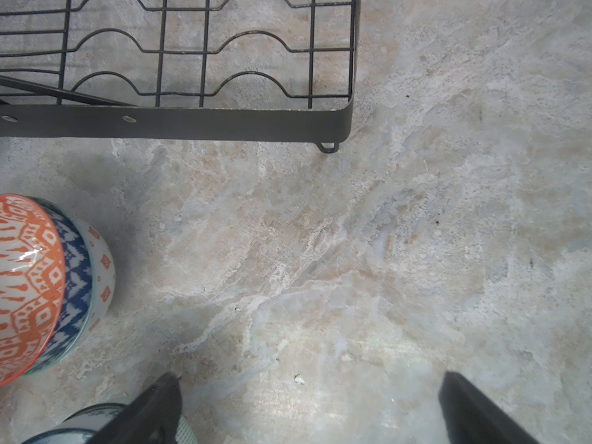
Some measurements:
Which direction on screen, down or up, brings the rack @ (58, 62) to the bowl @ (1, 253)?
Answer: down
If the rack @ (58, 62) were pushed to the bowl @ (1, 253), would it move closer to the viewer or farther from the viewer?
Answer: closer
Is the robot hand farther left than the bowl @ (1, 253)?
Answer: nope
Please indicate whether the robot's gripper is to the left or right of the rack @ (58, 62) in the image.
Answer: right
